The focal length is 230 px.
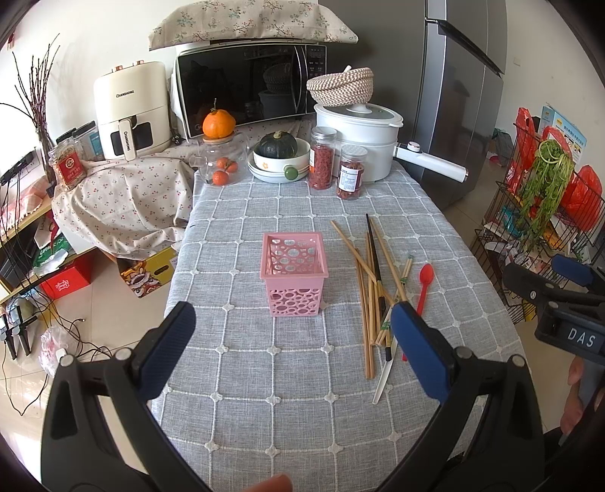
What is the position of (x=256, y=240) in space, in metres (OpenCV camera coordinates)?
(-0.067, 0.003, 0.435)

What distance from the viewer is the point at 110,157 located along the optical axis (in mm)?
499

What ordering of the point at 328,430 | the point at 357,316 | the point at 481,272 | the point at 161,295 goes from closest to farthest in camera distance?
the point at 328,430
the point at 357,316
the point at 481,272
the point at 161,295

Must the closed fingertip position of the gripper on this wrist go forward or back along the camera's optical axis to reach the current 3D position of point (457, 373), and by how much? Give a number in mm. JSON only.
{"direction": "back", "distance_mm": 76}

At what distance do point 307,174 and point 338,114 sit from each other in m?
0.187

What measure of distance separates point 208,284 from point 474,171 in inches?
53.26

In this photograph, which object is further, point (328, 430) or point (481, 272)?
point (481, 272)

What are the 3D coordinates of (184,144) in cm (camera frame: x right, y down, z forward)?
(-32.5, -28.1, 60.8)

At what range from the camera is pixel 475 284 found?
0.329 metres

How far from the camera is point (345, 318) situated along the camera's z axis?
1.037 feet

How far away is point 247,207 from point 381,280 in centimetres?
31.8

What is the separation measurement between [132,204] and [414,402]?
76.4 cm

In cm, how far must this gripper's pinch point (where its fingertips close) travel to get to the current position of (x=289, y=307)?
18.1

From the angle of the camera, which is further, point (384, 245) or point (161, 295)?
point (161, 295)

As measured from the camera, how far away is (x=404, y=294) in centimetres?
32.1

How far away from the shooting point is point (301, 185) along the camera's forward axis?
22.32 inches

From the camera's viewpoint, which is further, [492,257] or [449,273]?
[492,257]

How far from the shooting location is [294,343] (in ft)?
0.955

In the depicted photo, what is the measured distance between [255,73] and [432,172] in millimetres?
645

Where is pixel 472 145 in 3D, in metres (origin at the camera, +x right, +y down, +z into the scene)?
(0.806, -0.415, 0.749)

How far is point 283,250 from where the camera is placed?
32.0 centimetres

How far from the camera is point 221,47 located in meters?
0.419

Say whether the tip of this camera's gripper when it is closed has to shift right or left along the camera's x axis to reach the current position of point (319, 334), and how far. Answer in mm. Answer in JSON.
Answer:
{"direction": "right", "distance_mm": 37}

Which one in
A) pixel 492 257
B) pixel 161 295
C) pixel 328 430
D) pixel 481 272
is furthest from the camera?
pixel 161 295

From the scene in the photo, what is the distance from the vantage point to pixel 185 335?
0.292ft

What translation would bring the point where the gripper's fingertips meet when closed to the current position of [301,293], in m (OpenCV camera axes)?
(0.011, 0.034, 0.153)

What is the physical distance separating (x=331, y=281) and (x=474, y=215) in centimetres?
112.9
